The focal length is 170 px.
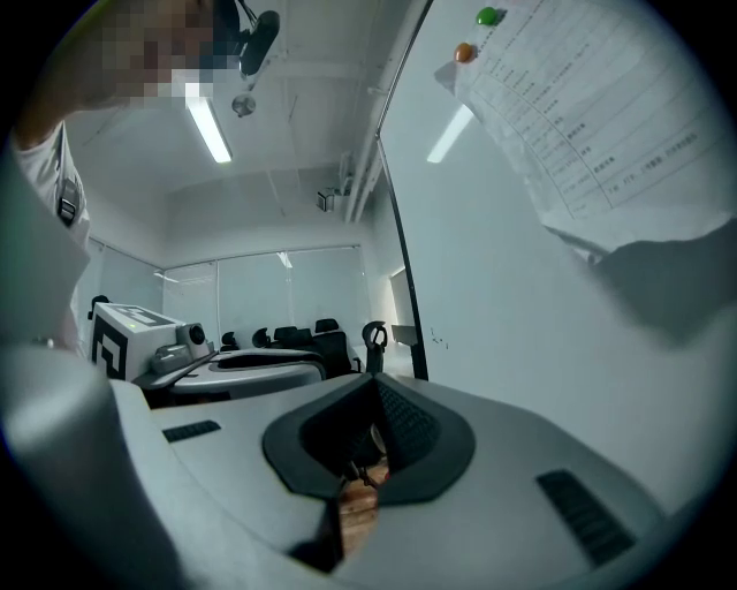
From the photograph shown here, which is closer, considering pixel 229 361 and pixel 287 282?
pixel 229 361

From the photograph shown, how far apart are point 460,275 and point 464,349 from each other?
0.324ft

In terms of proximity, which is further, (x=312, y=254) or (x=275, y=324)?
(x=312, y=254)

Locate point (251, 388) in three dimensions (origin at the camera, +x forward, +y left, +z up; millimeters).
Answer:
(86, 74, -58)

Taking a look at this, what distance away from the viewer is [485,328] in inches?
6.85

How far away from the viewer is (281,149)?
5.819 feet

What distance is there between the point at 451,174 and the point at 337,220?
8.735 feet

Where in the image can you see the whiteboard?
[554, 346]

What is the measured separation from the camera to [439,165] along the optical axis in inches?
7.82

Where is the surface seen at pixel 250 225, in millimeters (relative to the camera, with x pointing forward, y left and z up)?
(2196, 1826, 1039)

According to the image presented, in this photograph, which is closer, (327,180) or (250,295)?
(250,295)

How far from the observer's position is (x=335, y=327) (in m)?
2.335

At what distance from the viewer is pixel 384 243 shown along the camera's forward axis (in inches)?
97.60

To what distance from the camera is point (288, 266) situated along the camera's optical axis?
2.305 m

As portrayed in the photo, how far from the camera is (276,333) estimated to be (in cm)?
195.4

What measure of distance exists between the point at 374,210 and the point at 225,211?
7.923ft

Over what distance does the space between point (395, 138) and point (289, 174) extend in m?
2.937

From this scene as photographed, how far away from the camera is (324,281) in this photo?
2419 millimetres
